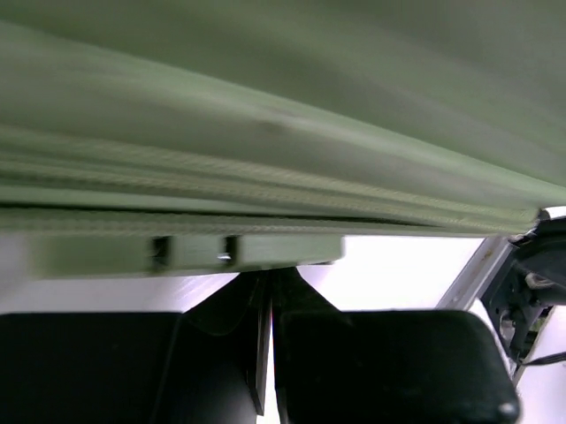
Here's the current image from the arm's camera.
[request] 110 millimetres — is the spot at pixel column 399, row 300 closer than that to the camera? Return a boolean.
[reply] False
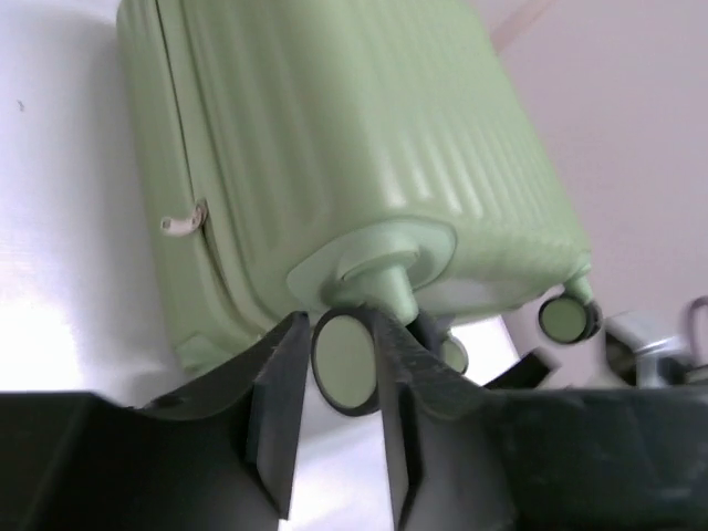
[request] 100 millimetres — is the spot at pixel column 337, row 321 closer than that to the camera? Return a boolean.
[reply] False
